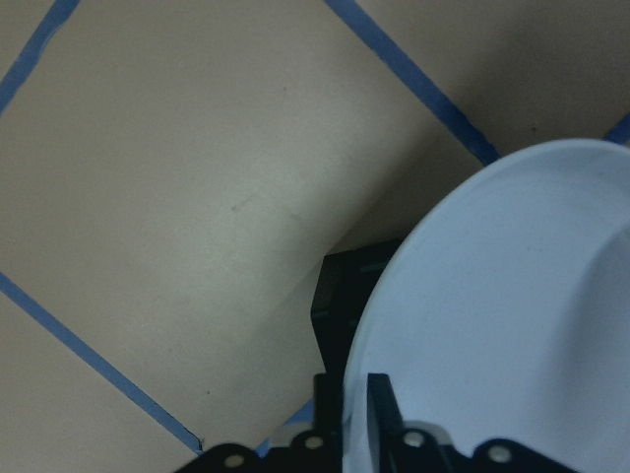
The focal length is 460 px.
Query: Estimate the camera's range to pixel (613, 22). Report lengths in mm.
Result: 202 mm
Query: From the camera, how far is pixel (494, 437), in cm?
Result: 21.4 cm
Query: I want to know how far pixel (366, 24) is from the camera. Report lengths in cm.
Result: 21.0 cm
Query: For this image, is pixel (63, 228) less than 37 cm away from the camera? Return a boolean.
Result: true
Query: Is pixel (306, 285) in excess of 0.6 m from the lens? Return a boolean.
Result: false
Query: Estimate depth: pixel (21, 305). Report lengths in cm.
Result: 25.9 cm
